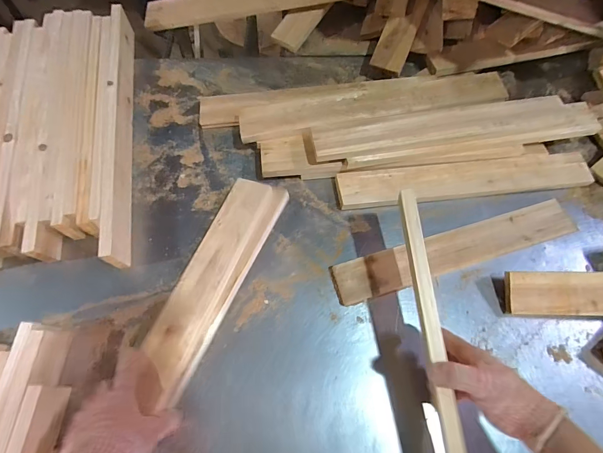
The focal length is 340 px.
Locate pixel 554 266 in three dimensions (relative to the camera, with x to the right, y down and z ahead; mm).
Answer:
(459, 73, 624)

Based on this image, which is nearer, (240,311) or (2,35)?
(240,311)

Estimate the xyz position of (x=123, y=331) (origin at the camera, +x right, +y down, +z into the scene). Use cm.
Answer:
(-28.5, 16.8, 55.0)

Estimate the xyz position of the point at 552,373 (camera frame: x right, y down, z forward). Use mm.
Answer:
(399, 234, 547)

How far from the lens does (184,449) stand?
1.596ft

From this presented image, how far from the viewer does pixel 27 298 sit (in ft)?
1.922

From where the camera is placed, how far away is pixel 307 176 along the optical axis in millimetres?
662

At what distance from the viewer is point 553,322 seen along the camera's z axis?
0.583 m

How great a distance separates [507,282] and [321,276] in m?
0.314

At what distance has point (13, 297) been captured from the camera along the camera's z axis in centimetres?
57.9

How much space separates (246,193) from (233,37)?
1584 millimetres

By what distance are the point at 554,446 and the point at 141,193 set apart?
2.309ft

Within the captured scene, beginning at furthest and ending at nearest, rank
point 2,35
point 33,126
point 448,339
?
point 2,35 > point 33,126 > point 448,339

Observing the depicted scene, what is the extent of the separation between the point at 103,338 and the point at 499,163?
2.536 feet

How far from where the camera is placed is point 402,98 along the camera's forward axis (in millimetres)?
697

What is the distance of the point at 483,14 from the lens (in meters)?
0.793

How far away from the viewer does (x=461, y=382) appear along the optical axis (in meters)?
0.406

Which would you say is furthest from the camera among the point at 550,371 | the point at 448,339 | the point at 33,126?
the point at 33,126

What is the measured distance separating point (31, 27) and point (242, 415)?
877 millimetres

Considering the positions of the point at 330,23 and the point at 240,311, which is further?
the point at 330,23

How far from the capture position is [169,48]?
1.234 metres

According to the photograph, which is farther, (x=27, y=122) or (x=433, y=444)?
(x=27, y=122)

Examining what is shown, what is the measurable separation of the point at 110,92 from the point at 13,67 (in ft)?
0.684
